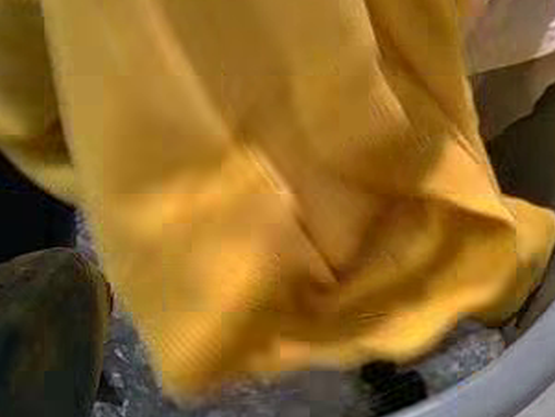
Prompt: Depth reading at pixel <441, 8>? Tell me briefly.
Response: Depth: 19.8 cm.

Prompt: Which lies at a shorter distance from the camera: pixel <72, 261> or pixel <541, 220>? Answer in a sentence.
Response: Pixel <72, 261> is nearer the lens.

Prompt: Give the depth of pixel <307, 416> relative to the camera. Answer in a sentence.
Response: It's about 22.4 cm away.

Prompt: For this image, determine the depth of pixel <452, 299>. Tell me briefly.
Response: 24.0 cm from the camera.

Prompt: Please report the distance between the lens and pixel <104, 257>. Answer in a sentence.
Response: It's about 15.4 cm away.

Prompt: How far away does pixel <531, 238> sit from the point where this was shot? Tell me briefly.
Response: Roughly 25.6 cm from the viewpoint.

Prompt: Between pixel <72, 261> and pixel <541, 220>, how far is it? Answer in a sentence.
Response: My estimate is 20.4 cm.

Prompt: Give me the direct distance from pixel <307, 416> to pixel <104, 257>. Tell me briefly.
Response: About 9.8 cm apart.

